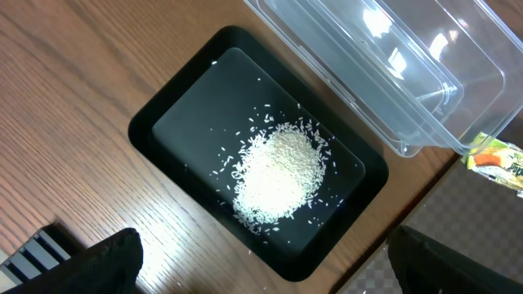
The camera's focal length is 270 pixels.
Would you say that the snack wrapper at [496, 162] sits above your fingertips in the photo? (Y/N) Y.
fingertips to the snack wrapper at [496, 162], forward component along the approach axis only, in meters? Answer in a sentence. Looking down the gripper's axis, the fingertips are behind the snack wrapper at [496, 162] by 0.243 m.
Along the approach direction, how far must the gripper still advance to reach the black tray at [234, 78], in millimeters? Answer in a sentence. In the gripper's forward direction, the gap from the tips to the black tray at [234, 78] measures 282 mm.
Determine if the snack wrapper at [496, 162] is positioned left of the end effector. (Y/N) N
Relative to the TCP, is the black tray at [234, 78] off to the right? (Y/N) N
